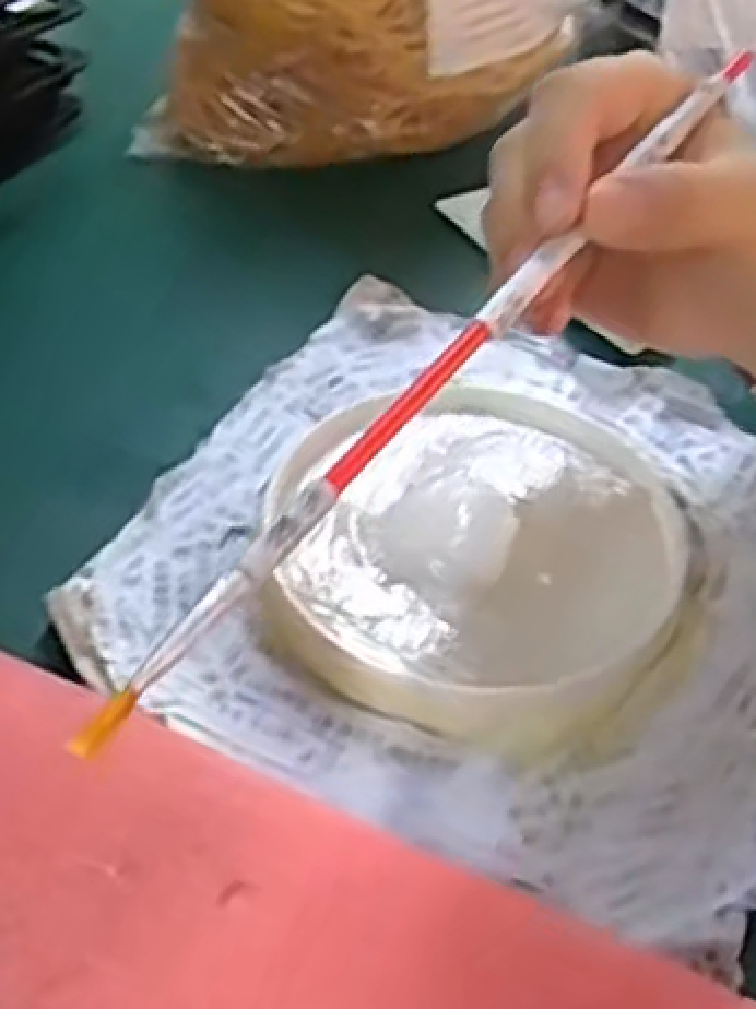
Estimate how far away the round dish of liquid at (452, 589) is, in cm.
37.2
